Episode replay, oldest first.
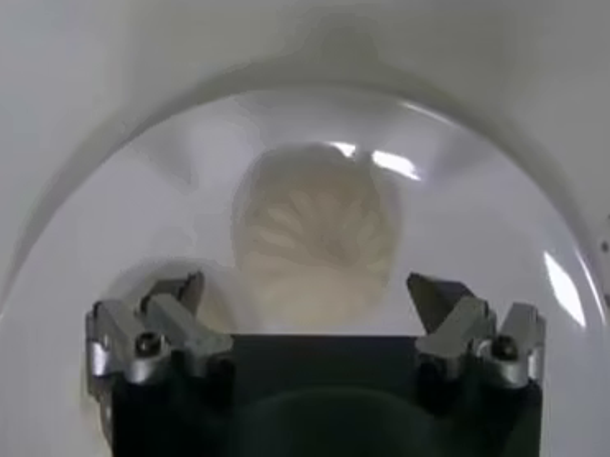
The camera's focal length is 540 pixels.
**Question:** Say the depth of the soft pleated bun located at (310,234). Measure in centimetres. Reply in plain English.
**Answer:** About 28.5 cm from the camera.

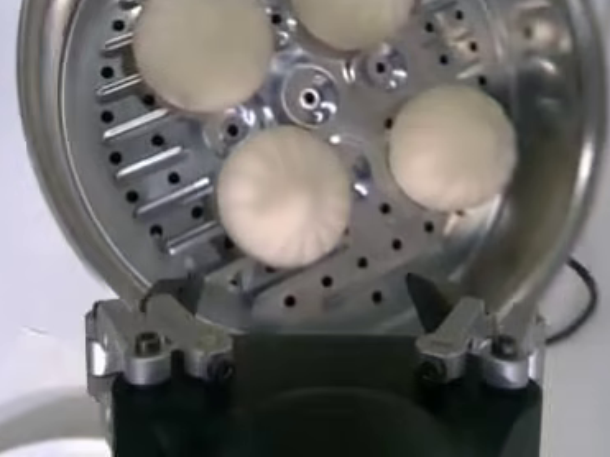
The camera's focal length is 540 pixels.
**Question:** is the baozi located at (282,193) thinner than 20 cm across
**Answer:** Yes

